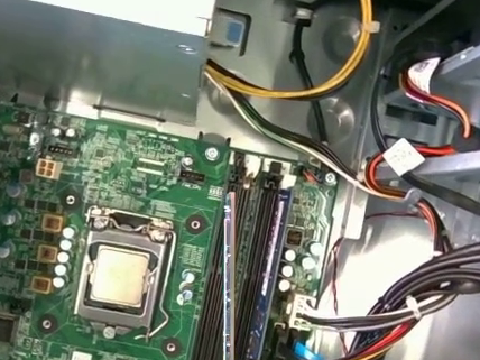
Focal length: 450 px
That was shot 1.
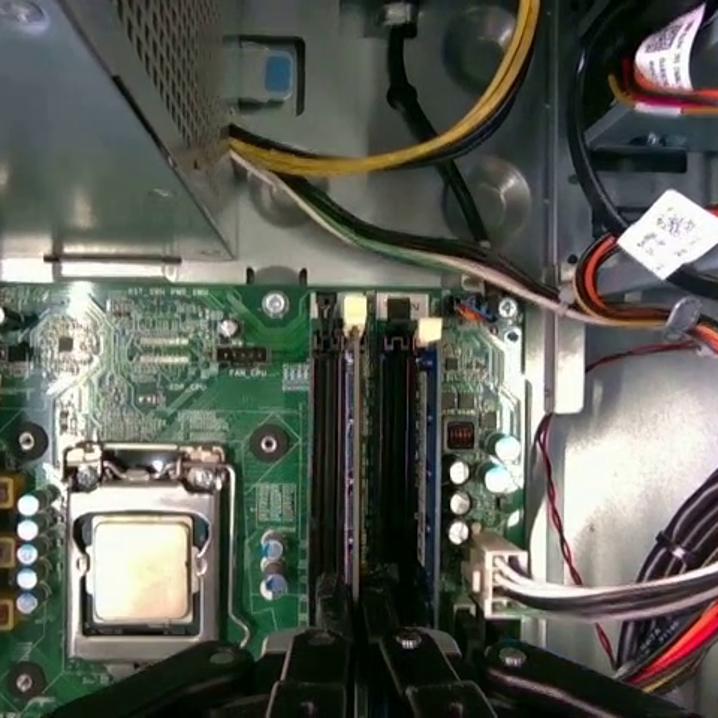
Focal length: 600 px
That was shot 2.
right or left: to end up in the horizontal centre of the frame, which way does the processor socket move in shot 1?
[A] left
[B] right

[B] right

